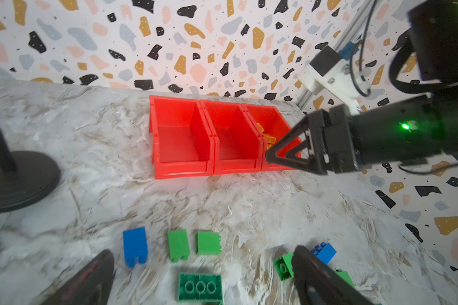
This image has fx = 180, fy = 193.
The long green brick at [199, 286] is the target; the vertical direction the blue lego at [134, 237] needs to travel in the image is down.
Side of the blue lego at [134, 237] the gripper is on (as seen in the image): right
